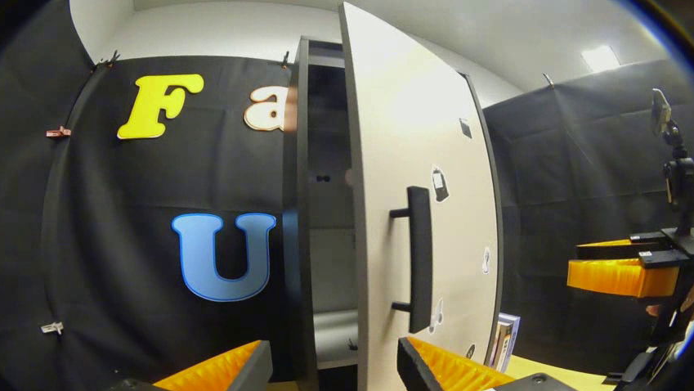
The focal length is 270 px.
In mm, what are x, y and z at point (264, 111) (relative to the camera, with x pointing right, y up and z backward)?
(-309, 372, -923)

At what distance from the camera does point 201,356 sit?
0.58 metres

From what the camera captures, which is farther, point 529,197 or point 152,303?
point 529,197

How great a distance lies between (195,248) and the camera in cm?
67.2

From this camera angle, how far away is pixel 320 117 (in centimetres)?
71.8

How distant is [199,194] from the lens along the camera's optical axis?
2.377ft

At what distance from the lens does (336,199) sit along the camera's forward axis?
680mm

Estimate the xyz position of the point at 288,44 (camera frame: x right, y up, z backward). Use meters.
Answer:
(-0.271, 0.872, -1.092)

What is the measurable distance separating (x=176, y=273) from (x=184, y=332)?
219mm

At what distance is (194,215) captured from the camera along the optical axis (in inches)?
27.51

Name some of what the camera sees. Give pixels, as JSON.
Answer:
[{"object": "partly open cabinet door", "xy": [409, 232]}]

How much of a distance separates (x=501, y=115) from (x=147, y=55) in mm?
1862

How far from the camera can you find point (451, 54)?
1635 mm

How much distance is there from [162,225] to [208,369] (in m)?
0.74

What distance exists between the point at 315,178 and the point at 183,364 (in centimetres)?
80.0

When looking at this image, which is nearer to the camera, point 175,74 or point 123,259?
point 123,259

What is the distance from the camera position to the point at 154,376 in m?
0.48
